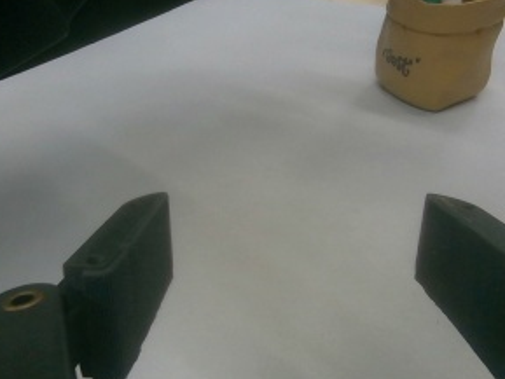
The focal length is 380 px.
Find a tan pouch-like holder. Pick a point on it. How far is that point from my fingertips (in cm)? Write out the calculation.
Where the fingertips would meet: at (289, 219), depth ≈ 11.2 cm
Tan pouch-like holder: at (439, 37), depth ≈ 24.5 cm
Forward = object depth - fingertip depth = 24.5 - 11.2 = 13.3 cm
Right of the fingertips ≈ 10.8 cm
Down from the fingertips ≈ -10.9 cm
Total distance = √(forward² + right² + down²) = √(13.3² + 10.8² + (-10.9)²) = 20.3 cm
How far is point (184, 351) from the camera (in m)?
0.171
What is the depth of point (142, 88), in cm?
37.3
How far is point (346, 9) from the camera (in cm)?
46.5
